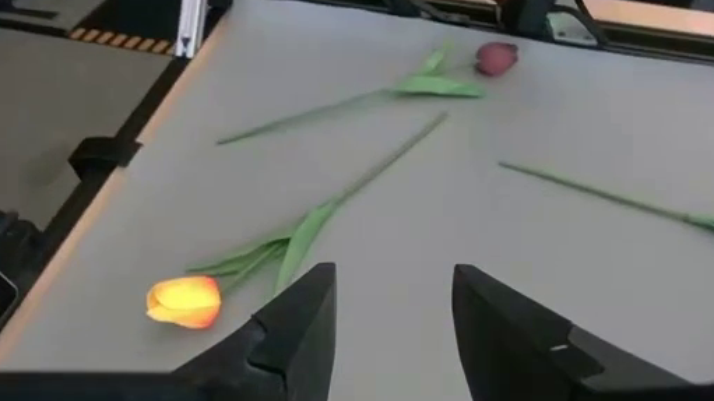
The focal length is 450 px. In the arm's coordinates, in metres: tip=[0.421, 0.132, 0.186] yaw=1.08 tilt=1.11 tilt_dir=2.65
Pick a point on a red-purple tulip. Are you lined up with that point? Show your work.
Red-purple tulip: pixel (498, 57)
Spot straight below the gripper: below the image
Offset right in the image ≈ 0.138 m
Offset up in the image ≈ 0.373 m
Image right, in the arm's axes = (cos(yaw), sin(yaw)) = (cos(1.08), sin(1.08)) = (0.471, 0.882)
Image up, in the arm's axes = (-sin(yaw), cos(yaw)) = (-0.882, 0.471)
Move = offset right × image right + offset up × image up = 0.138 × (0.471, 0.882) + 0.373 × (-0.882, 0.471) = (-0.264, 0.297) m
Goal = tip + move = (0.421, 0.132) + (-0.264, 0.297) = (0.157, 0.429) m
Length of the move = √((-0.264)² + 0.297²) = 0.397 m
Lined up (within 0.02 m)? 0.397 ≥ 0.02, so no
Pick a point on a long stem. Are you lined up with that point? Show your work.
Long stem: pixel (660, 210)
Spot straight below the gripper: below the image
Offset right in the image ≈ 0.250 m
Offset up in the image ≈ 0.195 m
Image right, in the arm's axes = (cos(yaw), sin(yaw)) = (cos(1.08), sin(1.08)) = (0.471, 0.882)
Image up, in the arm's axes = (-sin(yaw), cos(yaw)) = (-0.882, 0.471)
Move = offset right × image right + offset up × image up = 0.250 × (0.471, 0.882) + 0.195 × (-0.882, 0.471) = (-0.054, 0.312) m
Goal = tip + move = (0.421, 0.132) + (-0.054, 0.312) = (0.367, 0.444) m
Length of the move = √((-0.054)² + 0.312²) = 0.317 m
Lined up (within 0.02 m)? 0.317 ≥ 0.02, so no
